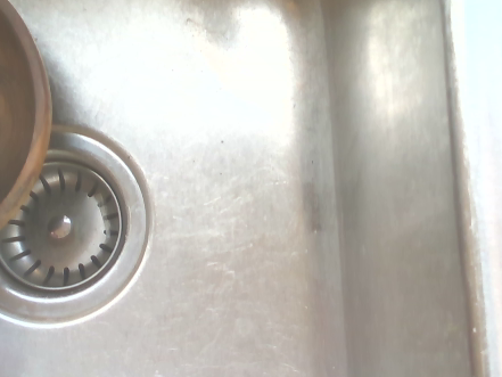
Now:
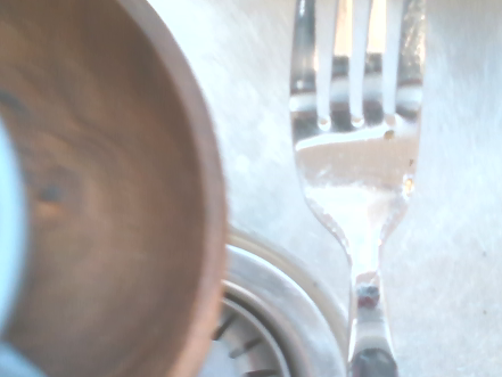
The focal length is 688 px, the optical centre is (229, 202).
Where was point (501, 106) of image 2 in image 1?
[217, 54]
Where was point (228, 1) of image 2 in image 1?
out of view
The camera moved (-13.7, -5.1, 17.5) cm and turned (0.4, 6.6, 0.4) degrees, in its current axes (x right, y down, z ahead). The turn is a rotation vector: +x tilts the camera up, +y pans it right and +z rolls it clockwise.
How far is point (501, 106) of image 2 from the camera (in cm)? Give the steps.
In image 1: (217, 54)
Lens distortion: small
Without the rotation = (217, 54) rotated by (-0.4, -6.6, -0.4) degrees = (136, 58)
Parallax in x = 136 - 501 = -365 px
Pixels from centre = 136 - 229 = -93 px
Depth = (focal length * move right - pixels from centre * move ahead) / parallax = (688 * (-13.7) - (-93) * 17.5) / (-365) = (-9425.6 - (-1627.5)) / (-365) = -7798.1 / (-365) = 21.4 cm
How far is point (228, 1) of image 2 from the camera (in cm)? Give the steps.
In image 1: out of view, so can't triangulate
Depth by eye: about 20.4 cm
